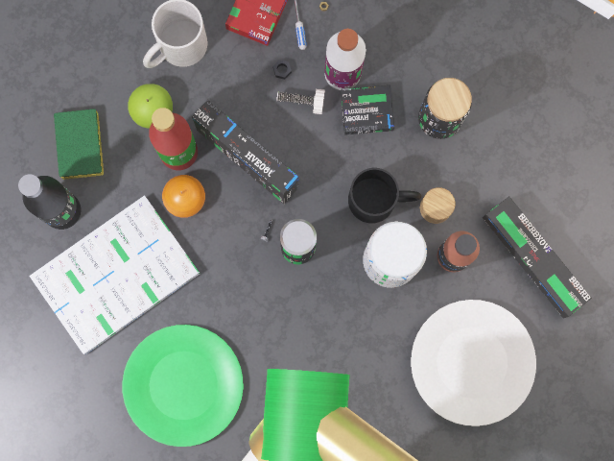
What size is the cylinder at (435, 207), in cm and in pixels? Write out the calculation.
True span ≈ 5.6 cm
Edges: (426, 220), (448, 191)
Span in the image = sqrt((448 - 426)^2 + (220 - 191)^2) = 36 px
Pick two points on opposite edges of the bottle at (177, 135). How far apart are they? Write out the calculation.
True span ≈ 5.7 cm
Edges: (155, 147), (190, 129)
Span in the image = sqrt((190 - 155)^2 + (147 - 129)^2) = 39 px
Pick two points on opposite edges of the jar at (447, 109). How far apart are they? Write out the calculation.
True span ≈ 6.5 cm
Edges: (425, 98), (464, 118)
Span in the image = sqrt((464 - 425)^2 + (118 - 98)^2) = 44 px
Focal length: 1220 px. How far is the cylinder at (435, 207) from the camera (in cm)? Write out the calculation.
Depth = focal length * true span / span in the image = 1220 * 5.6 / 36 = 189.8 cm
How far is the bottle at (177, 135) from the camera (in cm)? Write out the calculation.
Depth = focal length * true span / span in the image = 1220 * 5.7 / 39 = 178.3 cm
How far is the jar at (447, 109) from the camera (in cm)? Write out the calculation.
Depth = focal length * true span / span in the image = 1220 * 6.5 / 44 = 180.2 cm
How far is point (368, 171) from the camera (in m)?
1.835
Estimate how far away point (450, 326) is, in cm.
186.5
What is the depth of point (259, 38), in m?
1.908
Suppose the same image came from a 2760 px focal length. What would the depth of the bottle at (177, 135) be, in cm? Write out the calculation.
Depth = focal length * true span / span in the image = 2760 * 5.7 / 39 = 403.4 cm
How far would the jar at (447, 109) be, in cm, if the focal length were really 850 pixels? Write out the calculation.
Depth = focal length * true span / span in the image = 850 * 6.5 / 44 = 125.6 cm
